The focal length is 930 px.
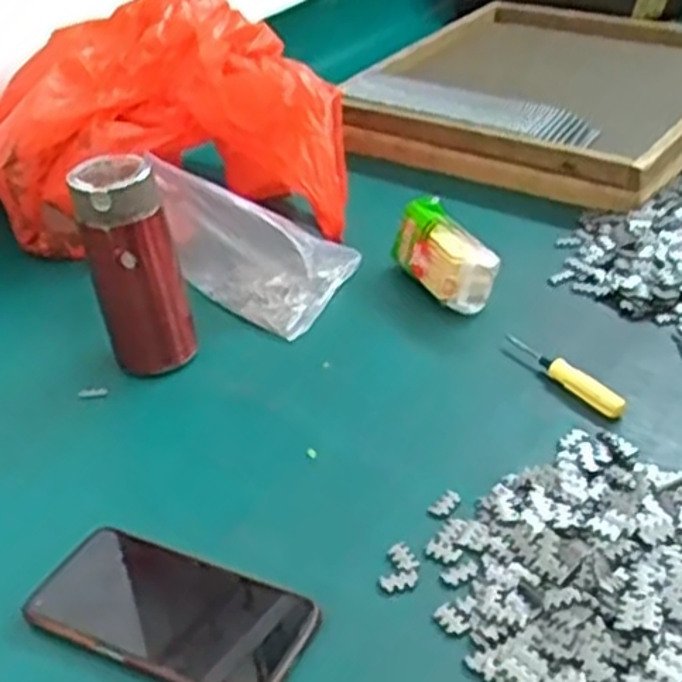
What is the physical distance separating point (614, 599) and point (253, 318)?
1.317ft

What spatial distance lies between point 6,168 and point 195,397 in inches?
11.80

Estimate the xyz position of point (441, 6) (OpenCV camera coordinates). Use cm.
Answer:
(14.4, -47.5, 133.0)

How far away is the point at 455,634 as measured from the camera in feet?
1.669

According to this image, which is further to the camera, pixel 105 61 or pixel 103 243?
pixel 105 61

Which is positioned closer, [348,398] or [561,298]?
[348,398]

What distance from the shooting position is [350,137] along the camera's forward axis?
1011mm

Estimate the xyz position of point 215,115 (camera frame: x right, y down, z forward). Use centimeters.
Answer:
(-11.3, -20.6, 86.8)

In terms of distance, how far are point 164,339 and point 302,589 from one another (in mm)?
258

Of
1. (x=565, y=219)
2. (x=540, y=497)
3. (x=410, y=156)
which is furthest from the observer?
(x=410, y=156)

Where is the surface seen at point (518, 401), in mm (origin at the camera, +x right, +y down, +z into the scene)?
(130, 44, 666)

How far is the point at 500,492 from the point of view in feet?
1.925

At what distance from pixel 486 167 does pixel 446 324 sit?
237 mm

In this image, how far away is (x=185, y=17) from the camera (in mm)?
857

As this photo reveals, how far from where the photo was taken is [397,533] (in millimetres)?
577

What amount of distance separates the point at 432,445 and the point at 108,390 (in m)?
0.259

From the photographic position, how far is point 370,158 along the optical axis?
1.007m

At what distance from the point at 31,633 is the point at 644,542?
1.179 ft

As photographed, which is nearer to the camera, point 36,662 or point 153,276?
point 36,662

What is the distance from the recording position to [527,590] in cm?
51.7

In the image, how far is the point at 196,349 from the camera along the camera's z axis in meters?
0.759

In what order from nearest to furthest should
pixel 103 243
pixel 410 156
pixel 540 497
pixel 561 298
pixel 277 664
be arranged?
1. pixel 277 664
2. pixel 540 497
3. pixel 103 243
4. pixel 561 298
5. pixel 410 156

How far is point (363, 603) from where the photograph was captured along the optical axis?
53.5 centimetres
